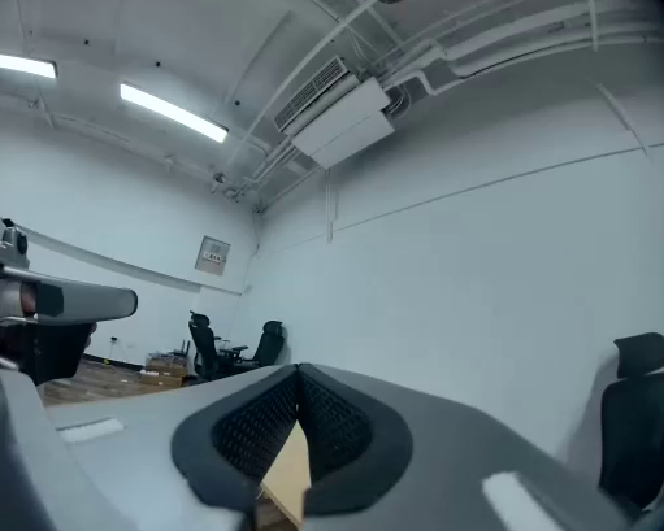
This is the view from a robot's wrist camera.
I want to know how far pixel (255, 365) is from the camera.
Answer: 1530 millimetres
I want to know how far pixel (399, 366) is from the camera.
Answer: 1148 millimetres
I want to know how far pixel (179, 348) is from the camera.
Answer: 2164 millimetres
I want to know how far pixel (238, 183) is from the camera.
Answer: 2601 millimetres
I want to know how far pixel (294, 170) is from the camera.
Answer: 2433 millimetres
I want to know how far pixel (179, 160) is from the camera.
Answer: 1962 millimetres
